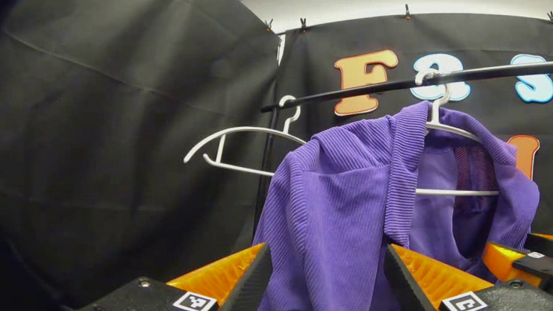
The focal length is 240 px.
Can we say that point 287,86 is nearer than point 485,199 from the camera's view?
No

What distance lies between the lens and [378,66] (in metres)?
0.850

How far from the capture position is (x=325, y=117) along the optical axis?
97.4 cm

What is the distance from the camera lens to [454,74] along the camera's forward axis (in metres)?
0.259

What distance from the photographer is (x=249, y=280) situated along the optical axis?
0.382ft

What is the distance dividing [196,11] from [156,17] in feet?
0.666

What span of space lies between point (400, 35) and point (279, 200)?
1.004 m

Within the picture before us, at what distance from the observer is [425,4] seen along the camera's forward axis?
1.263 meters

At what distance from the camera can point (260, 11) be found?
227.5cm

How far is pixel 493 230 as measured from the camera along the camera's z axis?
189mm

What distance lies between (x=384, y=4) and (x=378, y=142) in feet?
6.621

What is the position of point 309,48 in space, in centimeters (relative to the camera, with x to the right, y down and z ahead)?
(14.4, -60.7, 108.3)

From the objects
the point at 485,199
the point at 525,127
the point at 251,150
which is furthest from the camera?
the point at 251,150

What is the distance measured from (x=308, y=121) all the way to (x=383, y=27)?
62.3 centimetres

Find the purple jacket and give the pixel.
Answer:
(340, 236)

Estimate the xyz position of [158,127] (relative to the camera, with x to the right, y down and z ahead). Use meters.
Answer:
(-0.382, -0.090, 0.693)

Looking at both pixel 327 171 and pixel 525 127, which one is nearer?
pixel 327 171

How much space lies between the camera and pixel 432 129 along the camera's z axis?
0.276 meters
